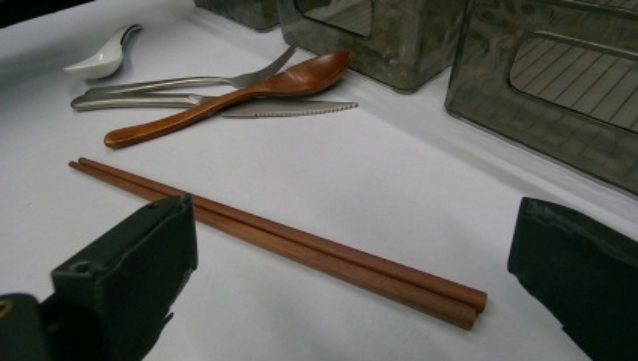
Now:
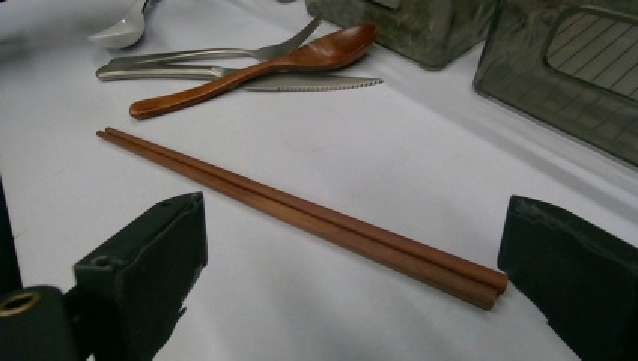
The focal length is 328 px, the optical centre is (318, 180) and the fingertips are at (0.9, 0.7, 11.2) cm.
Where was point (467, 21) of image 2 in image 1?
[435, 47]
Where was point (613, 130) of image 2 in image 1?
[577, 146]
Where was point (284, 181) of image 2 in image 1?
[261, 206]
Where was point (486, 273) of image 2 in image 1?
[465, 291]
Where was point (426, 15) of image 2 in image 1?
[397, 42]
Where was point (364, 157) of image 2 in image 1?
[342, 179]
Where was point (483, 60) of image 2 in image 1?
[452, 84]
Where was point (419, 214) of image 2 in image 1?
[397, 234]
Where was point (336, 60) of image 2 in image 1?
[312, 86]
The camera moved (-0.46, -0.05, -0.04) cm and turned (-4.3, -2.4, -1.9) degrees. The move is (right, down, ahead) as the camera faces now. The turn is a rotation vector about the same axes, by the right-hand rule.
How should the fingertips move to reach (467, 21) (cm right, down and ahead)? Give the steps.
Match in image 1: (435, 47)
Lens distortion: small
With the camera's turn undone = (435, 47) rotated by (4.3, 2.4, 1.9) degrees = (460, 19)
Parallax in x = 460 - 467 = -7 px, too small to triangulate
Estimated depth: about 21.1 cm
Right of the camera = (x - centre x) * depth / focal length = (467 - 318) * 21.1 / 328 = 9.6 cm
Down from the camera = (y - centre y) * depth / focal length = (21 - 180) * 21.1 / 328 = -10.2 cm
From the fingertips = (right, down, depth) - fingertips = (9.6, -10.2, 21.1) - (0.9, 0.7, 11.2) = (8.7, -10.9, 9.9) cm
Between the fingers? no
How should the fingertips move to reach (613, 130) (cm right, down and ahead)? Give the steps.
Match in image 1: (577, 146)
Lens distortion: small, but the point shifts too little to triangulate reliably
Estimated depth: about 15.7 cm
Right of the camera = (x - centre x) * depth / focal length = (613 - 318) * 15.7 / 328 = 14.1 cm
Down from the camera = (y - centre y) * depth / focal length = (130 - 180) * 15.7 / 328 = -2.4 cm
From the fingertips = (right, down, depth) - fingertips = (14.1, -2.4, 15.7) - (0.9, 0.7, 11.2) = (13.2, -3.1, 4.5) cm
Between the fingers? no
